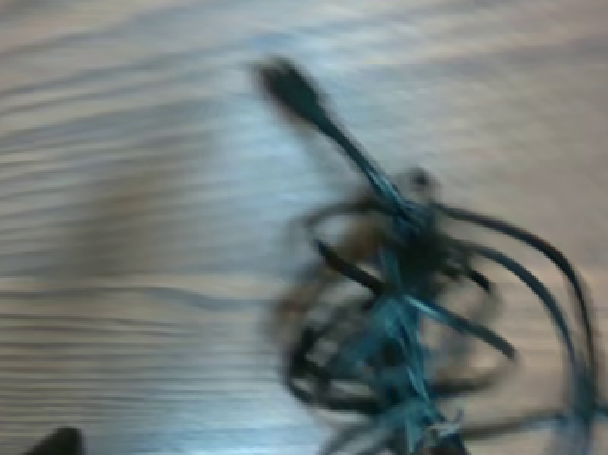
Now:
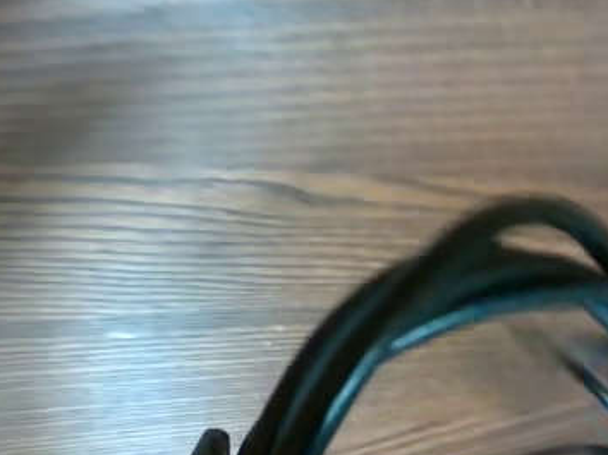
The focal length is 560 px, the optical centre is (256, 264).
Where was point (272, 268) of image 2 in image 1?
[180, 381]
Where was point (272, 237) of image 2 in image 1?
[173, 346]
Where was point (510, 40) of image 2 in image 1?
[402, 116]
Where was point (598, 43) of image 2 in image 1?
[515, 107]
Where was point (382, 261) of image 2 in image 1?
hidden
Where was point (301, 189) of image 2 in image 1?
[196, 292]
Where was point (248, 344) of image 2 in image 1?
out of view
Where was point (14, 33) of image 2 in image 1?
out of view
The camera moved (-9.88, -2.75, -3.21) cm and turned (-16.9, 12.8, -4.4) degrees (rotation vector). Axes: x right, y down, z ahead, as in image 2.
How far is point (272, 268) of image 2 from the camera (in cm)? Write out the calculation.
In image 1: (180, 381)
Lens distortion: small
With the camera's turn undone = (180, 381) rotated by (16.9, -12.8, 4.4) degrees = (45, 204)
Parallax in x = 45 - 272 = -227 px
Pixels from centre = 45 - 256 = -211 px
Depth = (focal length · move right - pixels from centre · move ahead) / parallax = (560 · (-9.88) - (-211) · (-3.21)) / (-227) = (-5532.8 - 677.31) / (-227) = -6210.11 / (-227) = 27.4 cm
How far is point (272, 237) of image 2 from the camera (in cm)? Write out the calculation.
In image 1: (173, 346)
Lens distortion: small
With the camera's turn undone = (173, 346) rotated by (16.9, -12.8, 4.4) degrees = (37, 167)
Parallax in x = 37 - 272 = -235 px
Pixels from centre = 37 - 256 = -219 px
Depth = (focal length · move right - pixels from centre · move ahead) / parallax = (560 · (-9.88) - (-219) · (-3.21)) / (-235) = (-5532.8 - 702.99) / (-235) = -6235.79 / (-235) = 26.5 cm
